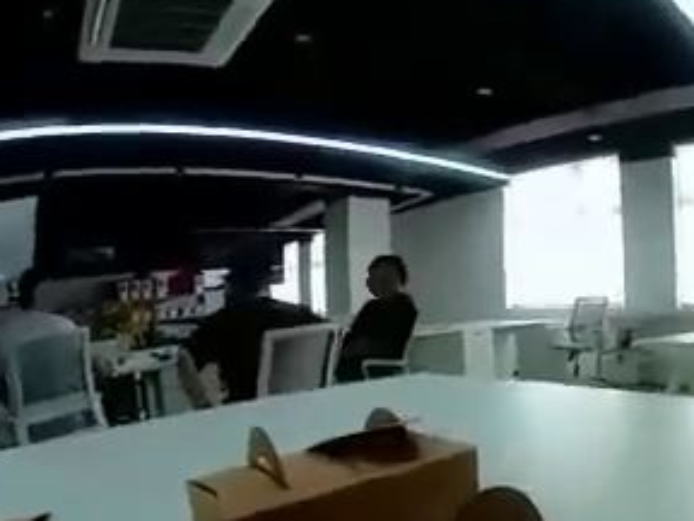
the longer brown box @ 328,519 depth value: 0.27 m
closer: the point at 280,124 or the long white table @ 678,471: the long white table @ 678,471
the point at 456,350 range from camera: 4.21 m
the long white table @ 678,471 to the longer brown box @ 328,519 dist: 0.38 m
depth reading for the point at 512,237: 5.53 m
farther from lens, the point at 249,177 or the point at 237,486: the point at 249,177
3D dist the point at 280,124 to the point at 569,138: 2.81 m
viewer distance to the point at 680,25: 2.56 m
